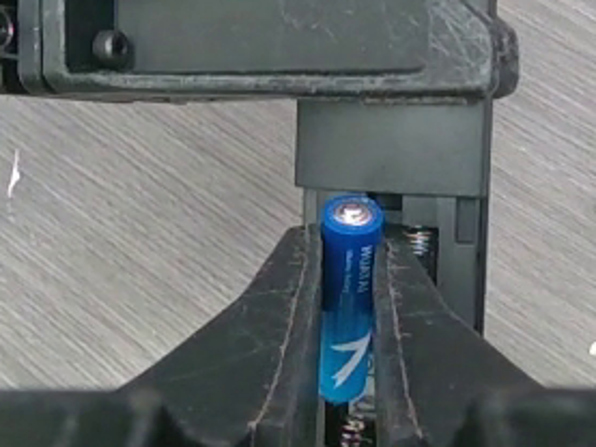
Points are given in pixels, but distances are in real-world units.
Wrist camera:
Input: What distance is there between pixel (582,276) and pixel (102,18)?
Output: 26.9cm
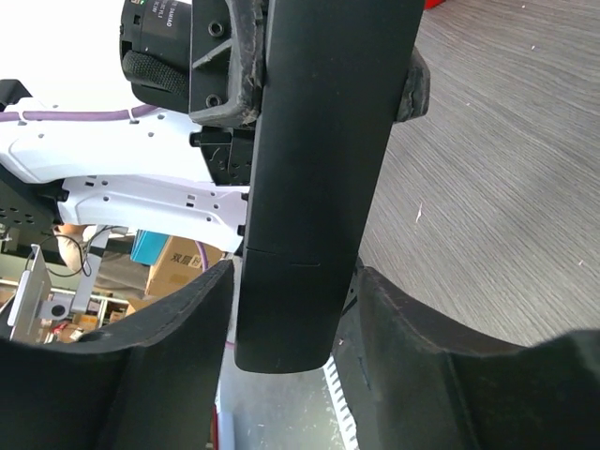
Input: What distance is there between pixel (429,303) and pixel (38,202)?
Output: 39.5cm
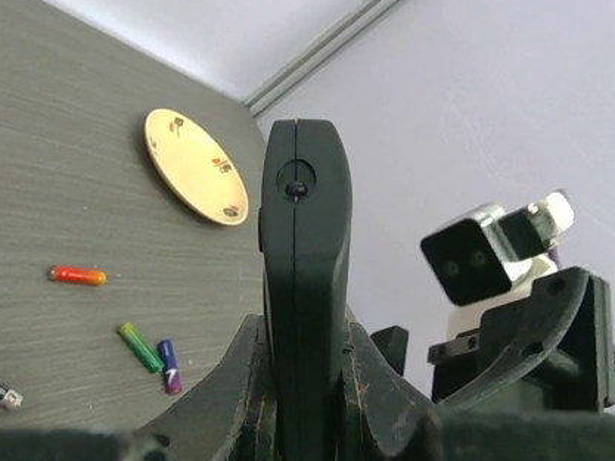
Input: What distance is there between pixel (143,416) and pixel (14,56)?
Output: 33.7cm
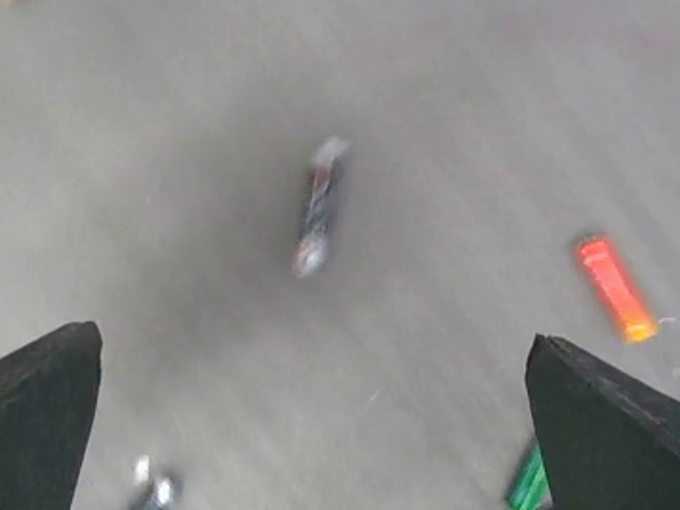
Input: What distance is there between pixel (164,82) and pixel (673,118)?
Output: 18.7cm
